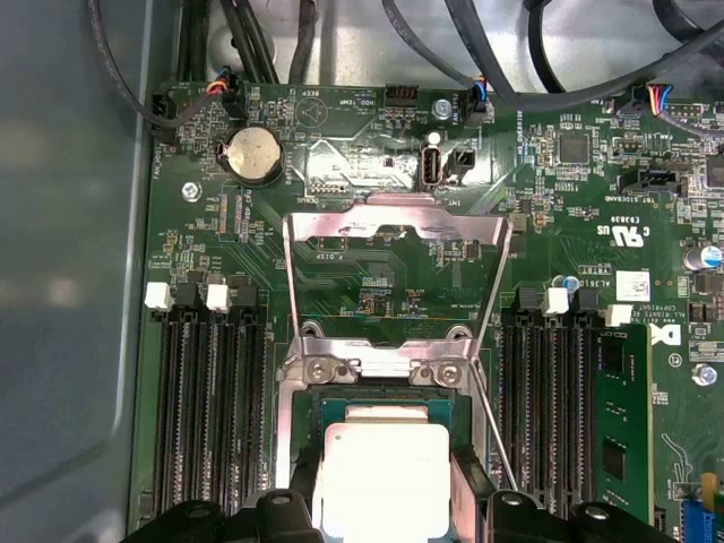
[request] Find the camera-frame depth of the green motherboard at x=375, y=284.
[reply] Around 17 cm.
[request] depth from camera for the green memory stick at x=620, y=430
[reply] Around 15 cm.
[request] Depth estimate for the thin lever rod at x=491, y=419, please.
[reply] Around 16 cm.
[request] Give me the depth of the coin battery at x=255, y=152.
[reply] Around 17 cm.
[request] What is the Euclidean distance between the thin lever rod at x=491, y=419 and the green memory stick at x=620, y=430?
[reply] Around 4 cm.
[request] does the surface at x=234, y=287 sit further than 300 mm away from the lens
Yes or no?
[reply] No.
